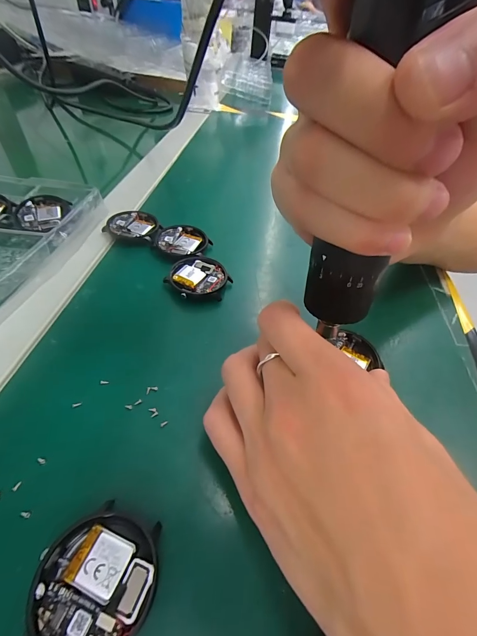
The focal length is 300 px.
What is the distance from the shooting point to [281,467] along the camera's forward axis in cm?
10.4

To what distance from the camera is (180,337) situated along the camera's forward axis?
0.683 feet

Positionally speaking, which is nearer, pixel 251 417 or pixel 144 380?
pixel 251 417

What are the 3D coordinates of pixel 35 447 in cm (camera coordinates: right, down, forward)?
(-10.1, 6.4, 14.8)

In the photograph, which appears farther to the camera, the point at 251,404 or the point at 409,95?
the point at 251,404

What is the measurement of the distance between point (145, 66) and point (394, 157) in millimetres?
747

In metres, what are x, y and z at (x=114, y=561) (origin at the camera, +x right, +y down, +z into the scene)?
(-0.049, 0.097, 0.118)

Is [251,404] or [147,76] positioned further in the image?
[147,76]

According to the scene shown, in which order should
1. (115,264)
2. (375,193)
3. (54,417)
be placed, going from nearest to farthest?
(375,193) < (54,417) < (115,264)

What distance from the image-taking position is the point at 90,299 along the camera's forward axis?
22.0 cm

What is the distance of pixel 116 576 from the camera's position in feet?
0.378

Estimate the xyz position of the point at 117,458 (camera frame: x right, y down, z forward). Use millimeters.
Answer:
(-61, 71, 150)

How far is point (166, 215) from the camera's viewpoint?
80.1 centimetres

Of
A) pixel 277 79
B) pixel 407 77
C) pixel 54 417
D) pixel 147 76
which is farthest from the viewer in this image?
pixel 277 79

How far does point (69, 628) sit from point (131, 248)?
235 millimetres

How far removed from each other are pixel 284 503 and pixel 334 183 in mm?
109

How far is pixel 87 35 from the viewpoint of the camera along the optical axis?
1.855 feet

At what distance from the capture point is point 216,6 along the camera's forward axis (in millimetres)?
196

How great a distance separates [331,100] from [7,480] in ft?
0.655

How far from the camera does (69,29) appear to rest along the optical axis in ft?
1.838

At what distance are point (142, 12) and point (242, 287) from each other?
0.777 metres

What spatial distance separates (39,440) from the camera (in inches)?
5.91

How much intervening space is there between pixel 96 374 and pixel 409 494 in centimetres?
16.5
